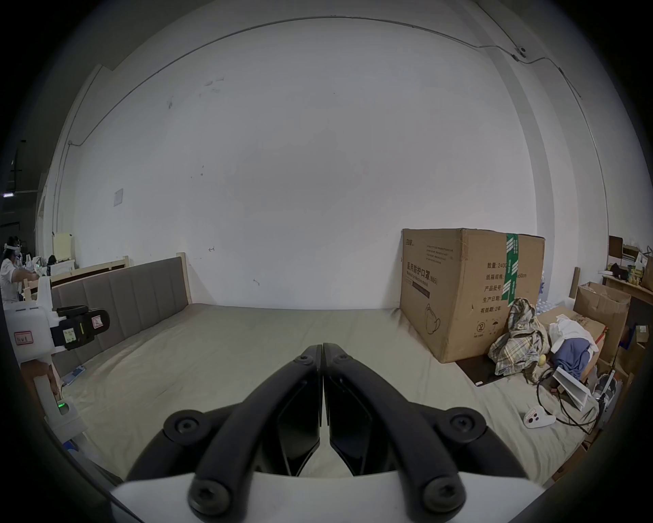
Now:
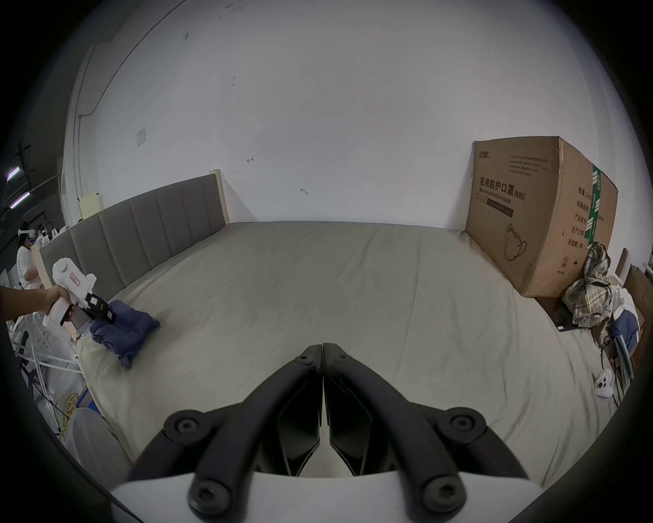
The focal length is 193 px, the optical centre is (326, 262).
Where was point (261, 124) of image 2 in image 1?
[222, 217]
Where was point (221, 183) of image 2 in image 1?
[185, 265]
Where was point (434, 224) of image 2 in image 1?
[370, 306]
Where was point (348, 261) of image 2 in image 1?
[288, 349]
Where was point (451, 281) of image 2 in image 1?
[371, 361]
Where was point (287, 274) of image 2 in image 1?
[239, 360]
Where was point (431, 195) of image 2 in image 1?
[365, 282]
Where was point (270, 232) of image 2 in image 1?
[227, 317]
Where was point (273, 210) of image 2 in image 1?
[231, 296]
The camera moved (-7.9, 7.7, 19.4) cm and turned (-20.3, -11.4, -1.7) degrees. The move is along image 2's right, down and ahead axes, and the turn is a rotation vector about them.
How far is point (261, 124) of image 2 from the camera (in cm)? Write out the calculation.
Match in image 1: (222, 217)
Lens distortion: too large to triangulate
Estimated depth ≈ 89.3 cm
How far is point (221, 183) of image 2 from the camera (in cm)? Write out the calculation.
Match in image 1: (185, 265)
Lens distortion: too large to triangulate
Estimated depth ≈ 111.0 cm
